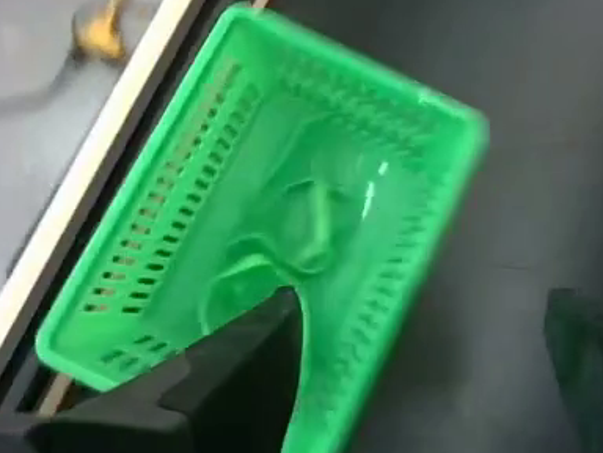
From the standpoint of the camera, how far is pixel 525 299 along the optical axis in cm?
22.6

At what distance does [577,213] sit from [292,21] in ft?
0.556

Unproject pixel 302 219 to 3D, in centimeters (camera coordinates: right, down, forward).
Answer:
(0.1, -0.3, 23.1)

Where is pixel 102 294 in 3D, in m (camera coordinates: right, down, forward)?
(-0.074, 0.026, 0.206)

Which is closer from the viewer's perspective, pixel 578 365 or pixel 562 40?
pixel 578 365

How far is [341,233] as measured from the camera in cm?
22.8

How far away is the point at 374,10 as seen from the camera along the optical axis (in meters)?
0.253

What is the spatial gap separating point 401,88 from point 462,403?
142 millimetres

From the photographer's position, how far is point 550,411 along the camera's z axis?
219 millimetres

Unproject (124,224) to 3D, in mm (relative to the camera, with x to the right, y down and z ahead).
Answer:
(-63, -1, 197)

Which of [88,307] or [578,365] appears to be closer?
[578,365]

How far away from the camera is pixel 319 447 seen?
0.182 metres

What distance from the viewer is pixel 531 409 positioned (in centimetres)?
22.0

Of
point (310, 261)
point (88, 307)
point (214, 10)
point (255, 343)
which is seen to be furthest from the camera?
point (214, 10)

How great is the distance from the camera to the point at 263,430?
8.1cm

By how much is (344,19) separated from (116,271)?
0.159 m

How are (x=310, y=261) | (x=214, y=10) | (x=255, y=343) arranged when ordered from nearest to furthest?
(x=255, y=343) → (x=310, y=261) → (x=214, y=10)

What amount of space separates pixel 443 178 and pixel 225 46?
97 millimetres

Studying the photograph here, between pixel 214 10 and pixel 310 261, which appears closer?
pixel 310 261

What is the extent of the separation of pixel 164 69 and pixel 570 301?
0.212 metres

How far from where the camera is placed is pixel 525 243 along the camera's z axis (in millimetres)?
229

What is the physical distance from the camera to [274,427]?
8.7cm

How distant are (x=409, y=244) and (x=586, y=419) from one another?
0.396 feet
